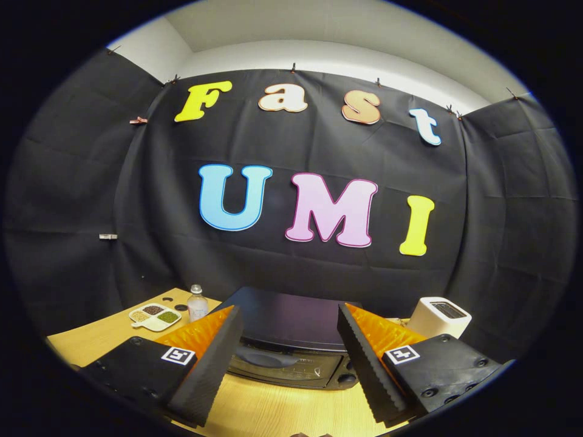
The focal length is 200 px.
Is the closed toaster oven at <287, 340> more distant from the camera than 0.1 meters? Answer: Yes.
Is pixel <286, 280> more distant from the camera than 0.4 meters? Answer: Yes.
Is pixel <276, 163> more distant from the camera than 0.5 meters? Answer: Yes.
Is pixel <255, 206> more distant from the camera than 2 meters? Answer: No.
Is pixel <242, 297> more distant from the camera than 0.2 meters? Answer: Yes.
